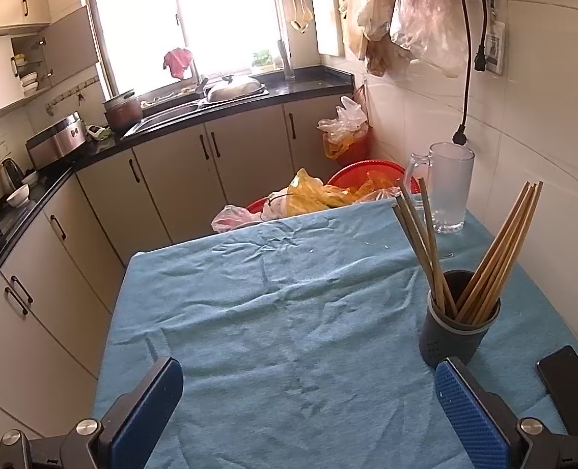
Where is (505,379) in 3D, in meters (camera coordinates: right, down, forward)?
(0.268, 0.172, 0.287)

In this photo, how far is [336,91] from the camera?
4.445 ft

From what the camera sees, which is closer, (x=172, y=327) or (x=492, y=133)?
(x=172, y=327)

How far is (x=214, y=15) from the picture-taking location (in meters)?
1.530

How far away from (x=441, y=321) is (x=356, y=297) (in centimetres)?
16.9

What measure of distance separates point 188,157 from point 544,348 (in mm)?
1495

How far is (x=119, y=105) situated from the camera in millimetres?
1483

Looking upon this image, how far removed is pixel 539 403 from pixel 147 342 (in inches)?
21.79

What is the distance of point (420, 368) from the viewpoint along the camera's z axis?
0.331 metres

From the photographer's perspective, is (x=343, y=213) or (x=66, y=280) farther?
(x=66, y=280)

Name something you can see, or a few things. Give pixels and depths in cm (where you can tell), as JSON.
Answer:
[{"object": "blue cloth-covered table", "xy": [272, 339], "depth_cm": 40.4}, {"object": "dark grey utensil holder", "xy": [458, 331], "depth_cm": 26.9}, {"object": "frosted glass mug", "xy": [450, 189]}]

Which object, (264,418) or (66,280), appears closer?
(264,418)

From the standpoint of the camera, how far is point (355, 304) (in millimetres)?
429

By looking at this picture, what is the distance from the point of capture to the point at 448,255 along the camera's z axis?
18.79 inches

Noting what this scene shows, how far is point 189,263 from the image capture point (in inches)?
22.18

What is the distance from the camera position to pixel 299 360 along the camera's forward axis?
371 millimetres

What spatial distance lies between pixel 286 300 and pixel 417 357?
205 millimetres

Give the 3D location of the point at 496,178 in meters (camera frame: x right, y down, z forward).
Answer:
(0.465, -0.141, 0.593)
